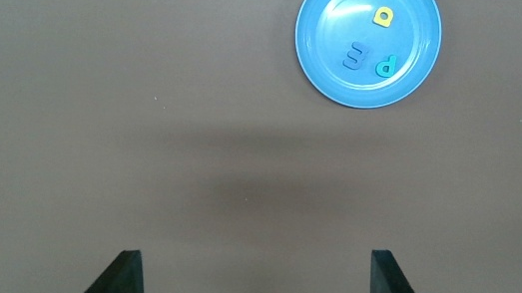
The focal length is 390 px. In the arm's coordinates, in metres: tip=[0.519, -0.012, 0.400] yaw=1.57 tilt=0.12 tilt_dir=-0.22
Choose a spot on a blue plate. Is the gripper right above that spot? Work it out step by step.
Blue plate: pixel (369, 21)
Where the gripper would land: (282, 99)
Gap right in the image ≈ 0.123 m
Gap up in the image ≈ 0.108 m
Image right, in the arm's axes = (cos(yaw), sin(yaw)) = (cos(1.57), sin(1.57)) = (0.001, 1.000)
Image up, in the arm's axes = (-sin(yaw), cos(yaw)) = (-1.000, 0.001)
Move = gap right * image right + gap up * image up = 0.123 * (0.001, 1.000) + 0.108 * (-1.000, 0.001) = (-0.108, 0.123) m
New position = tip + move = (0.519, -0.012) + (-0.108, 0.123) = (0.411, 0.111) m
Distance to move = sqrt((-0.108)^2 + 0.123^2) = 0.164 m
Lined up (within 0.02 m)? 0.164 >= 0.02, so no
